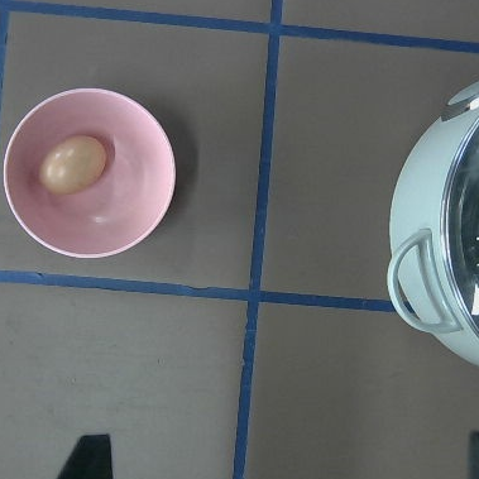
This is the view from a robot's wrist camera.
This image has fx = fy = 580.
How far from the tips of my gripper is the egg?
15.1 inches
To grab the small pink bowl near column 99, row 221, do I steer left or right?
left
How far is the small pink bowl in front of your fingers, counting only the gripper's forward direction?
13.9 inches
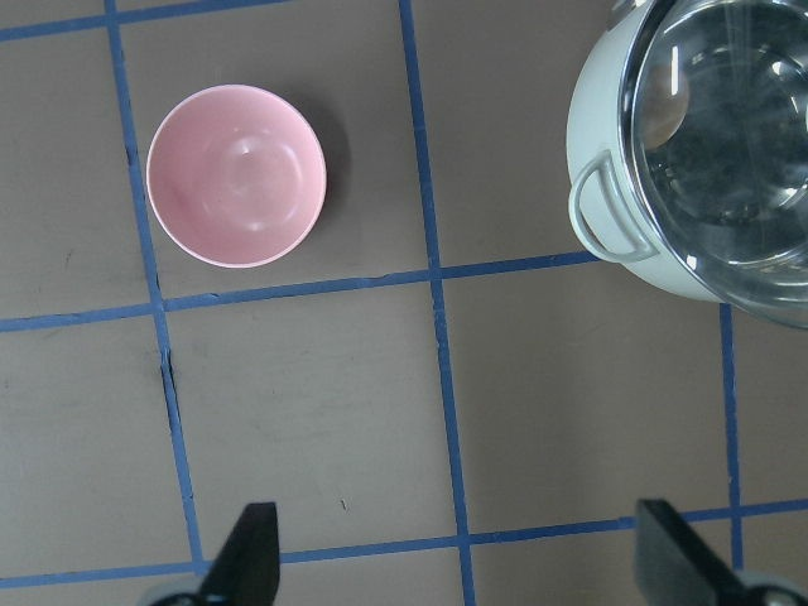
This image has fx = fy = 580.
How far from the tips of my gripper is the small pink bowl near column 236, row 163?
15.5 inches
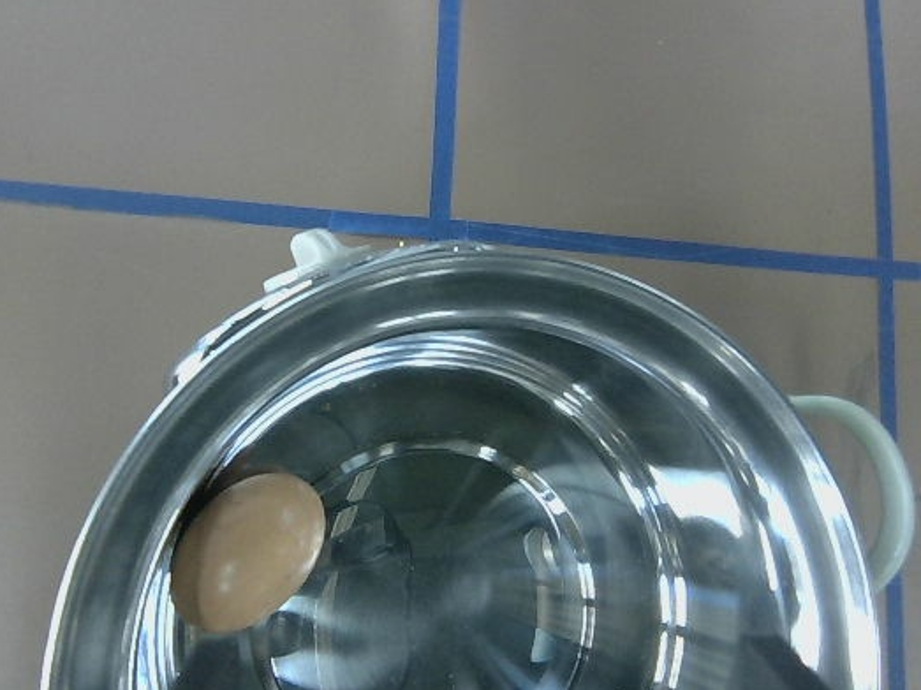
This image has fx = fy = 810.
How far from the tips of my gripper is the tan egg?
5.1 inches
